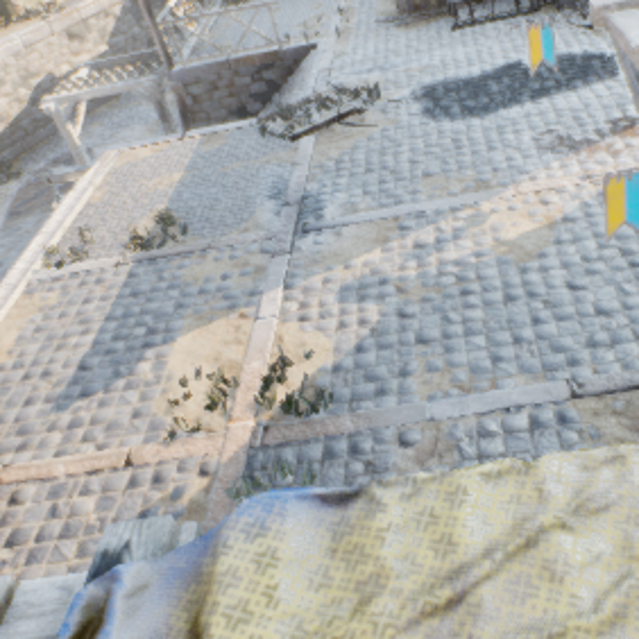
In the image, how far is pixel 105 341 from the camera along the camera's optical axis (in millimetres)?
9763

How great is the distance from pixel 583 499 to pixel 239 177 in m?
11.2

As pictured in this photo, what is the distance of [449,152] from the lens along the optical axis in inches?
453

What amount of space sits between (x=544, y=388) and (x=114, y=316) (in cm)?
594

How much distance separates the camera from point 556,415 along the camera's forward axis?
661 cm

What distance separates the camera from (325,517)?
2567 mm

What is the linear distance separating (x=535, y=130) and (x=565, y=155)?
1.09 metres

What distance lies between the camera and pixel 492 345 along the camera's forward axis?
7625 millimetres

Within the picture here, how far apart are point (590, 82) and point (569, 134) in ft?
6.78

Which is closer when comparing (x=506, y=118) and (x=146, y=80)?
(x=506, y=118)

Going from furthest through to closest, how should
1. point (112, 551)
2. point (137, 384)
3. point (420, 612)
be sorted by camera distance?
point (137, 384)
point (112, 551)
point (420, 612)

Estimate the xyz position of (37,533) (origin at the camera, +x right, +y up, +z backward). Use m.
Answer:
(-2.60, -2.02, -7.38)

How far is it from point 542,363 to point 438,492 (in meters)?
5.09

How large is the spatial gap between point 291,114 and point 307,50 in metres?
5.22

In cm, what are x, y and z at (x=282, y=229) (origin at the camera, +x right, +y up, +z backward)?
(-46, 132, -1077)

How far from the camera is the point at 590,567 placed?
2.09 meters

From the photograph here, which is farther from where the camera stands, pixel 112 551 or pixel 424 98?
pixel 424 98

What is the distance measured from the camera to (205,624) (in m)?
2.38

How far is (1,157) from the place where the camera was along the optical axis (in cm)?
2658

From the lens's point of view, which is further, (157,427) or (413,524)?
(157,427)

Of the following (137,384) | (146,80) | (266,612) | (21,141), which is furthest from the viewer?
(21,141)

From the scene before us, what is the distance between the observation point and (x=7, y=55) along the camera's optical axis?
26338mm

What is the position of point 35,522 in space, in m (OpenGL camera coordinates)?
(-2.66, -1.95, -7.51)
